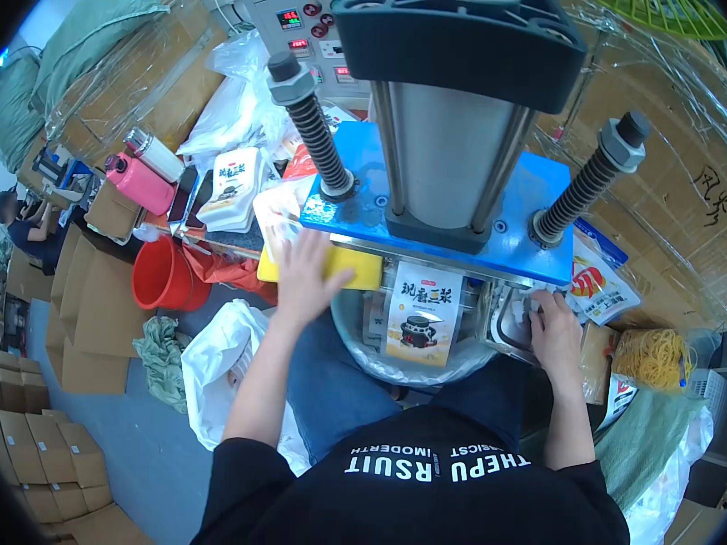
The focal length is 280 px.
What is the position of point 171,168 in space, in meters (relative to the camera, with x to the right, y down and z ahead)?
(-0.510, -0.270, 0.574)

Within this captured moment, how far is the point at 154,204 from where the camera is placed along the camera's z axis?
1.841 ft

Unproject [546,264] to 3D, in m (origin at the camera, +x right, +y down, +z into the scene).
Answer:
(0.143, -0.006, 0.186)

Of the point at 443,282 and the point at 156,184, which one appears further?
the point at 156,184

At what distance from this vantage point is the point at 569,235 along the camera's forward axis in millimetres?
185

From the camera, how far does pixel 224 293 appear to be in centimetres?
135.7

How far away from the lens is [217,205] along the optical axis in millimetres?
466

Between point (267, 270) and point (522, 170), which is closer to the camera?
point (522, 170)

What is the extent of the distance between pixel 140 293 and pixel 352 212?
4.214 feet

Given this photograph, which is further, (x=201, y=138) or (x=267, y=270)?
(x=201, y=138)

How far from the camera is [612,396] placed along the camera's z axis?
0.275 meters

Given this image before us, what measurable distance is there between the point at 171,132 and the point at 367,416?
87.0 centimetres

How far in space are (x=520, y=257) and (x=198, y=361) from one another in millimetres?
838

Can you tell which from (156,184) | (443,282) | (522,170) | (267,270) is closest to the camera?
(522,170)

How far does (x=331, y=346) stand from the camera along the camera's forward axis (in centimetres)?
50.0

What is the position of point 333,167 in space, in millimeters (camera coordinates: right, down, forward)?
(-24, -81, 206)

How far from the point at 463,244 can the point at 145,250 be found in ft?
4.586

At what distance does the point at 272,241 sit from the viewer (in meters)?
0.449

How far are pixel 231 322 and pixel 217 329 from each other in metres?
0.051

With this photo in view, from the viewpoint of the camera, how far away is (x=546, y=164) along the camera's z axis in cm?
20.2

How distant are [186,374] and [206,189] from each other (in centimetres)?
51.0

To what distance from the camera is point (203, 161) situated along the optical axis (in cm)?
58.7

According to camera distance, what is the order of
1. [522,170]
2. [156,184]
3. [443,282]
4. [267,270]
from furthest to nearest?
[156,184]
[267,270]
[443,282]
[522,170]
